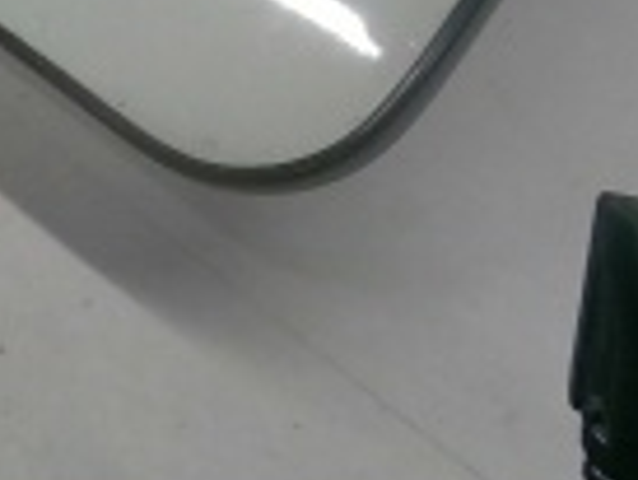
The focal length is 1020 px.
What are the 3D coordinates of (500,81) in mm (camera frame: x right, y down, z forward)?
(40, -36, 237)

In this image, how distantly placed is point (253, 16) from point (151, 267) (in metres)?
0.051

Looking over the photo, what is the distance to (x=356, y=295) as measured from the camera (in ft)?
0.624

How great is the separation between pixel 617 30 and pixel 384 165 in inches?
3.19

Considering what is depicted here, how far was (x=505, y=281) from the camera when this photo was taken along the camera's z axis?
0.653ft

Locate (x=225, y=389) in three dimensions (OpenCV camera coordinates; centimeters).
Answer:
(-1.6, 2.5, 17.2)

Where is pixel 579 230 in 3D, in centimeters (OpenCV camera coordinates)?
(5.1, -0.2, 21.2)

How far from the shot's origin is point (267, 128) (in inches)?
6.31

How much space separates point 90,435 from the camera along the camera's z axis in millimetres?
161

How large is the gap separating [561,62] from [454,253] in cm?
6.9

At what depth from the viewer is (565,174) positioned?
22.1 centimetres

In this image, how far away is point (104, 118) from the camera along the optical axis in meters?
0.168

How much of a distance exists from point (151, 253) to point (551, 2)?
130 mm

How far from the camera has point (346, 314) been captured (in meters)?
0.187

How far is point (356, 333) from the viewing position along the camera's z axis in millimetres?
185

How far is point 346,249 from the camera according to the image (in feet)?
0.646

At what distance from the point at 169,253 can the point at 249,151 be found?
0.036 metres

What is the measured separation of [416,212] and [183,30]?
6.5 cm
